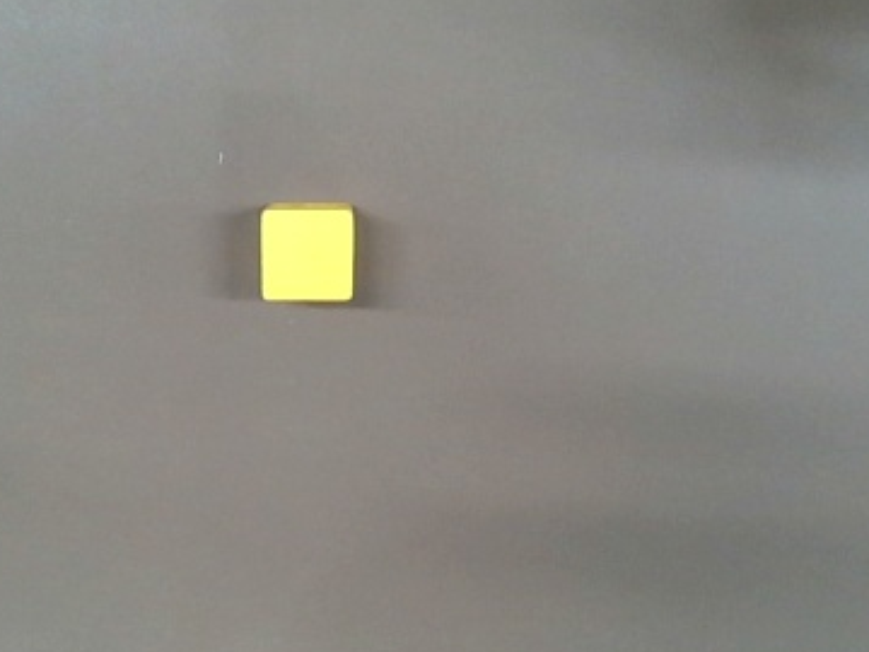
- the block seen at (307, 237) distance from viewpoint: 499 mm.
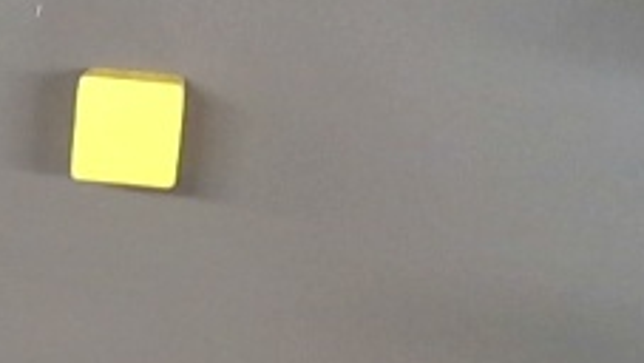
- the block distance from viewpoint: 508 mm.
